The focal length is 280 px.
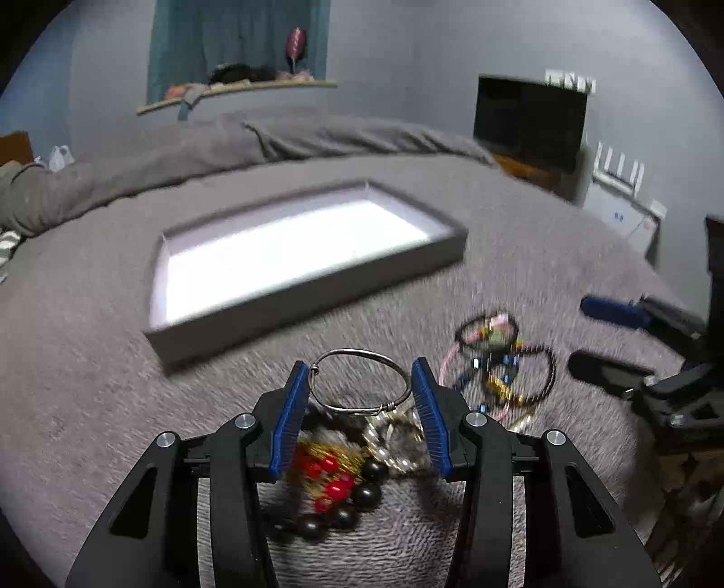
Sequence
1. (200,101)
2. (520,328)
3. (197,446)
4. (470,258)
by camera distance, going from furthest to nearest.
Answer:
(200,101), (470,258), (520,328), (197,446)

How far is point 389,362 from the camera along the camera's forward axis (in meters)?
0.161

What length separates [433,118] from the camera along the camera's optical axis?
190.9 centimetres

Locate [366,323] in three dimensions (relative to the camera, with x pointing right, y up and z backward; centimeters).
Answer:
(0.3, -1.7, -20.1)

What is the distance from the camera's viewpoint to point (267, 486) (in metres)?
0.109

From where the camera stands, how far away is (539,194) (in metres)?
0.538

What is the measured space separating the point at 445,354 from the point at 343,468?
0.102m

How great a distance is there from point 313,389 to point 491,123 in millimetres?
1723

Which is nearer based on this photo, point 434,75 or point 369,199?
point 369,199

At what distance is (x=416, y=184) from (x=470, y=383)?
0.427 meters

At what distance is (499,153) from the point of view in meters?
1.298

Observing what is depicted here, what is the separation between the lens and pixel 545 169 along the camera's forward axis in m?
1.078

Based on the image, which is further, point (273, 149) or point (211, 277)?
point (273, 149)

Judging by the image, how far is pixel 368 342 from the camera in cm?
18.7

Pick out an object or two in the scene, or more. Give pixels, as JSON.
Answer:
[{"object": "thin silver bangle", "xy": [361, 381]}]

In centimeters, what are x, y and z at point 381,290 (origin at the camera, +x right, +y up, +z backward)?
(1.5, 0.7, -23.1)

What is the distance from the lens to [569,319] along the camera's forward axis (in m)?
0.205

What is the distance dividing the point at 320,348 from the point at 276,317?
0.038 meters
